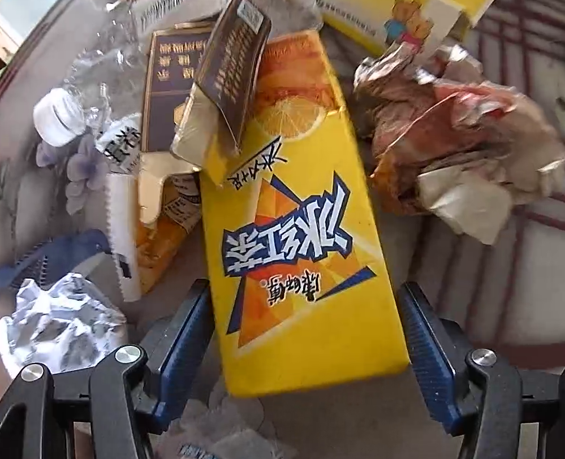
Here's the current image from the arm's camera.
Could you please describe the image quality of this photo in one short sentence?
The photo is slightly soft and blurry, but the main objects are clearly visible.
Distance from camera: which is greater, the spot at pixel x=183, y=7 or the yellow iced-tea carton at x=301, y=233?
The spot at pixel x=183, y=7.
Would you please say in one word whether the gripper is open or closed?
Open
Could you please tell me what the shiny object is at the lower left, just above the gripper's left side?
Crumpled silver foil
How far away does the crumpled wrapper at x=460, y=137 sit from the point where this was shot? A rough figure will do. Say it as you would aloud.
Nine centimetres.
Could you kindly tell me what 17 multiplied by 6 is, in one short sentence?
17 multiplied by 6 is 102.
For this image, is the camera closer to the spot at pixel x=270, y=368 or not, when compared with the spot at pixel x=246, y=76?
Yes.
